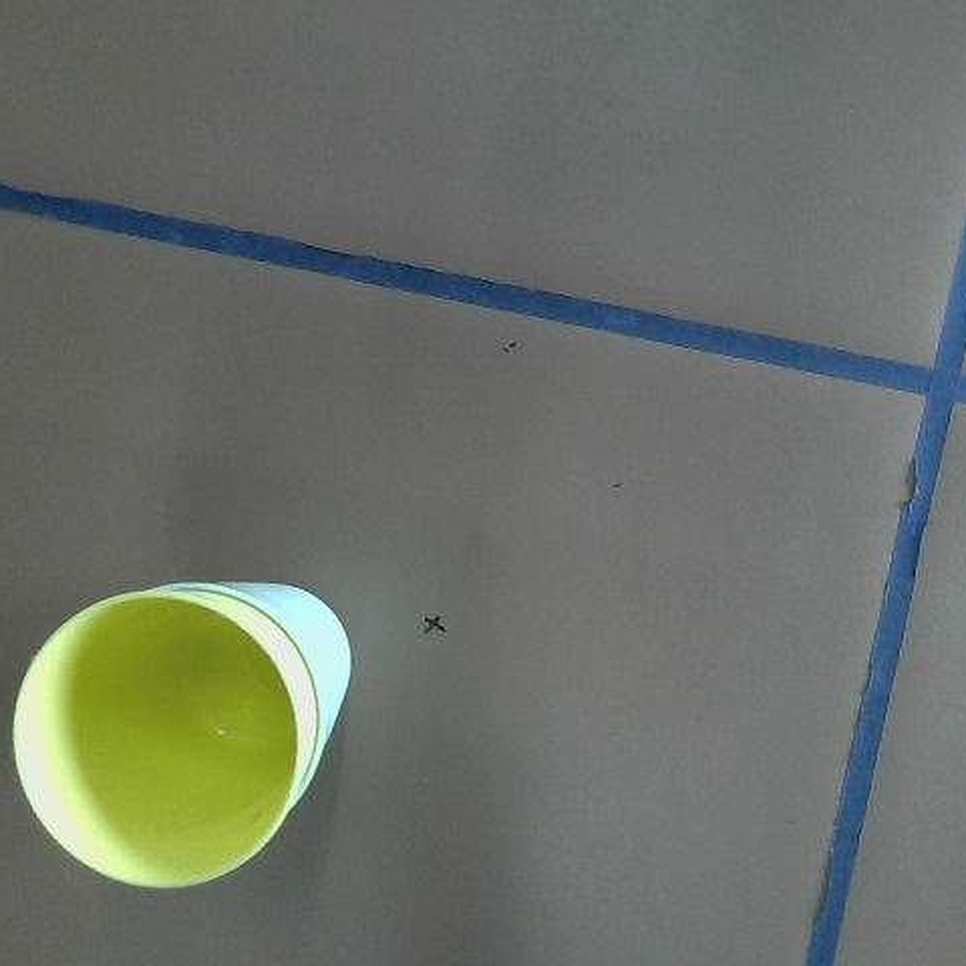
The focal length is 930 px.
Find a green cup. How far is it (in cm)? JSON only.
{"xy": [178, 705], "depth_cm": 32.2}
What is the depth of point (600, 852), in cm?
34.4
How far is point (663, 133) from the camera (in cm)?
34.0
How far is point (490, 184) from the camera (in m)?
0.34
